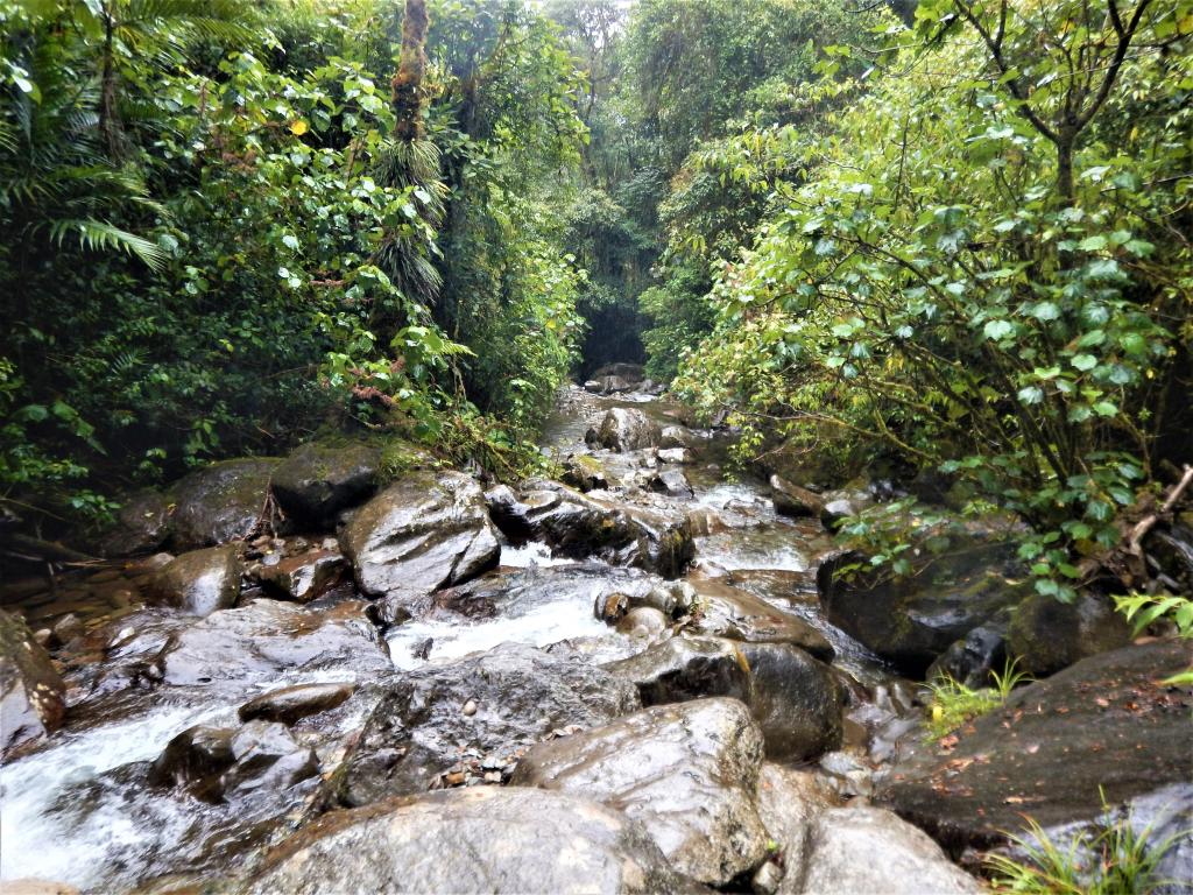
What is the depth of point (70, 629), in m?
4.49
